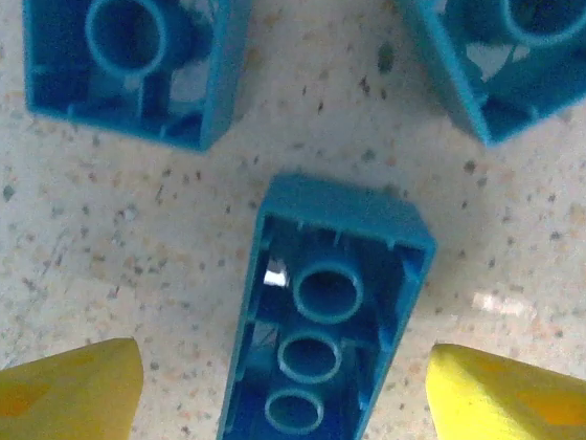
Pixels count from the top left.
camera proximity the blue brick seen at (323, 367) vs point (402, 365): the blue brick seen at (323, 367)
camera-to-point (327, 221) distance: 7.0 cm
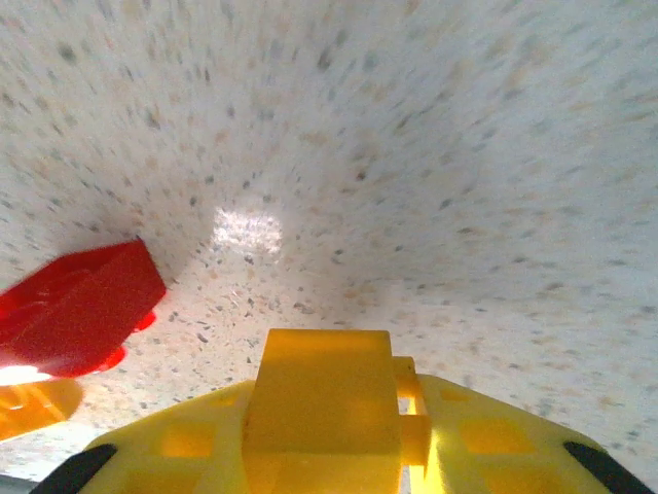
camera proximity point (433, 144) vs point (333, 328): point (433, 144)
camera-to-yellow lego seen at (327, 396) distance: 7.6 cm
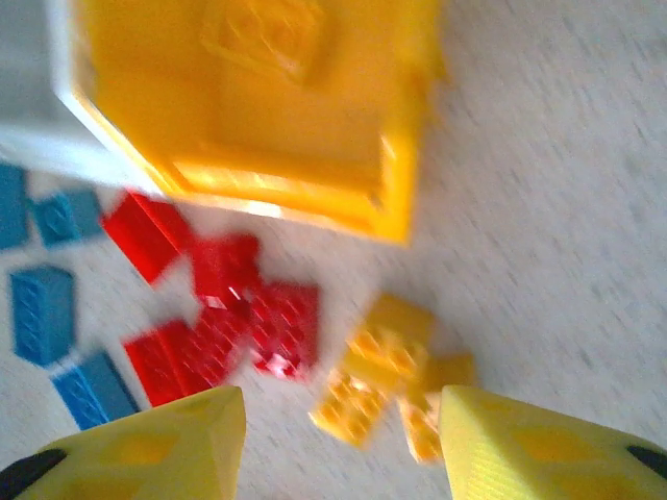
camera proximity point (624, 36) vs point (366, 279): point (624, 36)
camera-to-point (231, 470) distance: 8.2 cm
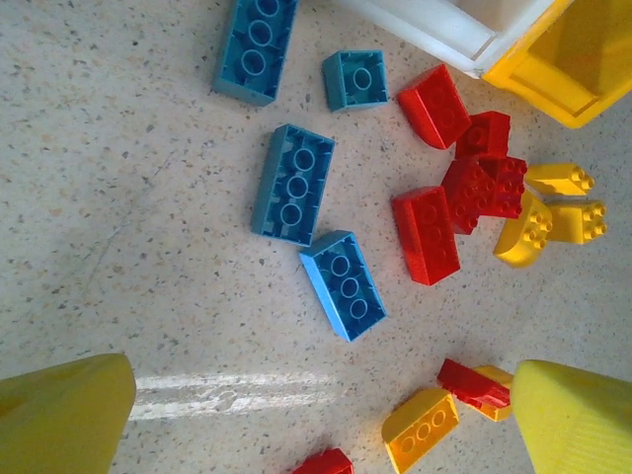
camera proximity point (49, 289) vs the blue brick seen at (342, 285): point (49, 289)
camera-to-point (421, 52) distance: 27.4 cm
